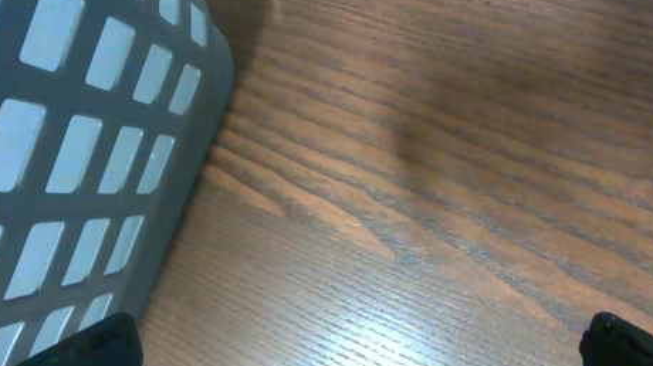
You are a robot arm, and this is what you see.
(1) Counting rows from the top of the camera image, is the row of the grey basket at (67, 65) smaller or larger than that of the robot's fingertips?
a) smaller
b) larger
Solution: a
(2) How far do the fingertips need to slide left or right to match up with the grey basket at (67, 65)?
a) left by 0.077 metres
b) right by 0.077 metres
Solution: a
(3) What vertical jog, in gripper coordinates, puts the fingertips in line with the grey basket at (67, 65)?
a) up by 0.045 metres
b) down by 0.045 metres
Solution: a
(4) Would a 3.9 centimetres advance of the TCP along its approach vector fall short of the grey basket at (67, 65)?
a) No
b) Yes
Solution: b
